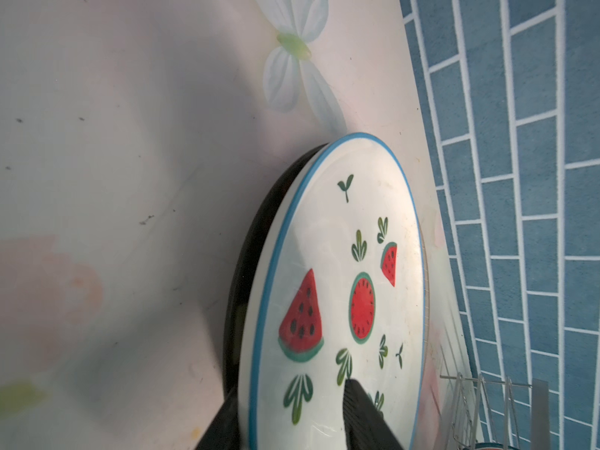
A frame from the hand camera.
<question>What distance is the point at (545, 11) from the camera at? No need to be exact.</question>
<answer>About 11 inches</answer>
<question>From where this photo was taken, how far away is the point at (143, 43)? No need to be exact.</question>
<answer>About 4 inches</answer>
<question>How far from the camera would you say the point at (105, 238) is? No need to be exact.</question>
<answer>About 4 inches</answer>
